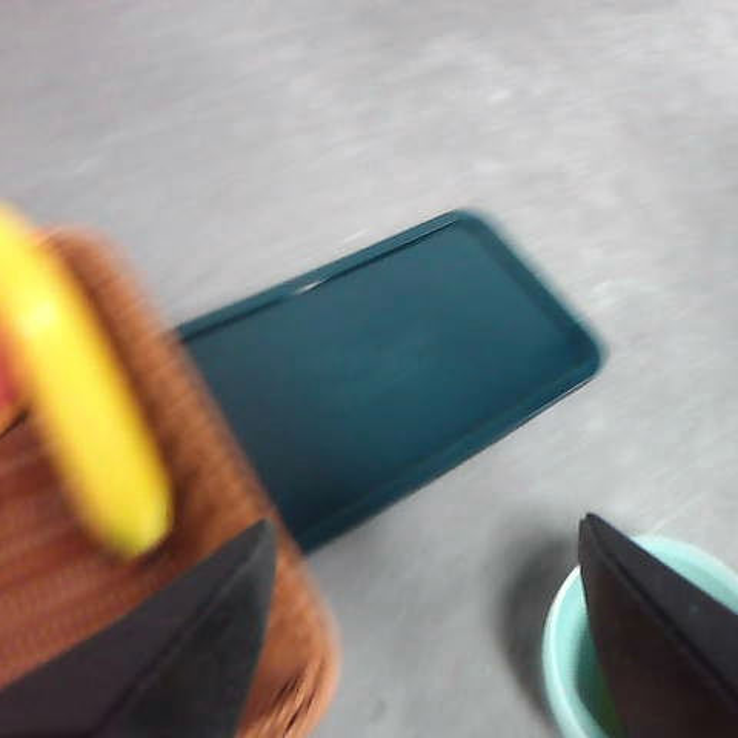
(1) how far in front of the tool tip is the banana, along the approach
a) 0.433 m
b) 0.911 m
c) 0.206 m
d) 1.915 m
Solution: c) 0.206 m
(2) Is the banana to your left, gripper-wise?
a) Yes
b) No
Solution: a) Yes
(3) Q: lateral offset of the bowl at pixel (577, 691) from the end effector's fingertips.
a) 0.075 m to the right
b) 0.075 m to the left
Solution: a) 0.075 m to the right
(4) Shift needed to aim at the wicker basket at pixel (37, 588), excluding any forward motion?
a) 0.189 m to the right; 0.145 m up
b) 0.189 m to the left; 0.145 m up
c) 0.189 m to the left; 0.145 m down
d) 0.189 m to the right; 0.145 m down
Solution: c) 0.189 m to the left; 0.145 m down
(5) Would the gripper still be short of the wicker basket after advancing 0.09 m in the direction it points?
a) No
b) Yes
Solution: b) Yes
(6) Give the along-axis distance from the fingertip plane to the bowl.
a) 0.105 m
b) 0.177 m
Solution: b) 0.177 m
